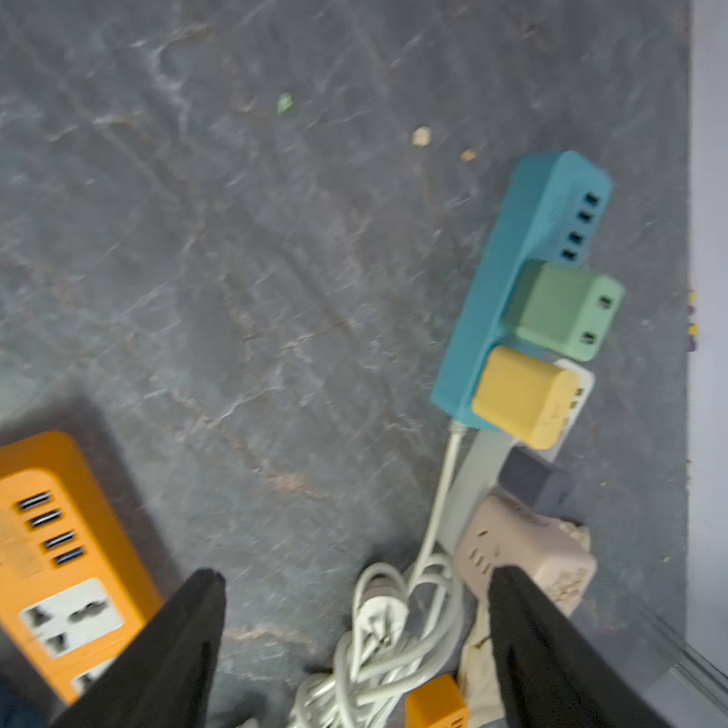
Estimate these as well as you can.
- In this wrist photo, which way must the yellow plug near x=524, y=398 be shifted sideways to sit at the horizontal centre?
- Left.
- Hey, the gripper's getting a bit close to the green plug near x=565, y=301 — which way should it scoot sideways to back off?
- Left.
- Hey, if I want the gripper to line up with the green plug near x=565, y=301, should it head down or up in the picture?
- Up.
